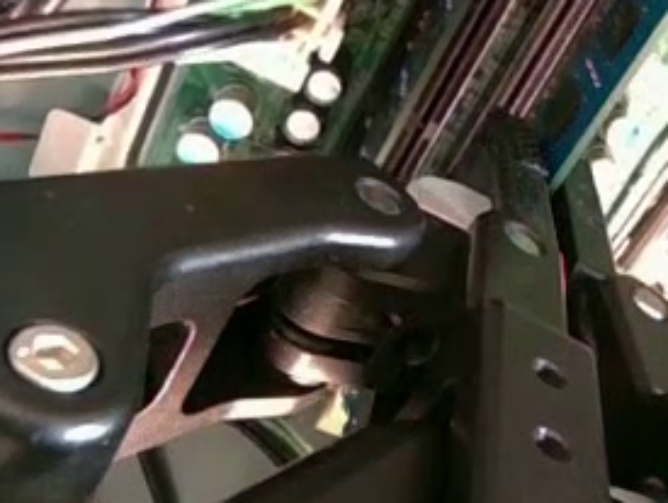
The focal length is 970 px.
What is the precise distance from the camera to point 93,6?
0.19 meters

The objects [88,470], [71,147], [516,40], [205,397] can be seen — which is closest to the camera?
[88,470]

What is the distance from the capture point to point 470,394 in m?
0.09

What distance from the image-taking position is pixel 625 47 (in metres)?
0.15

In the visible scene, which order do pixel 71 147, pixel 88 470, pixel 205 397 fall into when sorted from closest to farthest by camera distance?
pixel 88 470 < pixel 205 397 < pixel 71 147

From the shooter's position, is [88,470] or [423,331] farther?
[423,331]

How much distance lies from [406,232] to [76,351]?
49 mm

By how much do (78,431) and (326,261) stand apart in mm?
45

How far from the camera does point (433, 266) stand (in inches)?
4.80

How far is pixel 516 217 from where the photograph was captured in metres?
0.13

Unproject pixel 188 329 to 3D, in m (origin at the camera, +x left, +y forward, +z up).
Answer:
(0.015, 0.101, -0.008)

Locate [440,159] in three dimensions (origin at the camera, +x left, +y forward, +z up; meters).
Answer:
(-0.021, 0.182, 0.017)

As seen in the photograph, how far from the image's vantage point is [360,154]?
0.18 m

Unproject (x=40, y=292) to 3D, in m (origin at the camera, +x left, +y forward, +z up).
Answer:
(0.023, 0.081, -0.003)

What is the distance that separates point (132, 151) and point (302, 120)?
44 mm

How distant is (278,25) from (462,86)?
0.04m

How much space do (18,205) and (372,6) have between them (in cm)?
9.5

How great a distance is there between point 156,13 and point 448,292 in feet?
0.18

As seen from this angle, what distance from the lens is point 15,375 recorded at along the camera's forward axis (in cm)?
7.3

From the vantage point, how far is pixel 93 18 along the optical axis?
5.17 inches

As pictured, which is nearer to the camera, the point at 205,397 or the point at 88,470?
the point at 88,470

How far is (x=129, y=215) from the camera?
95mm
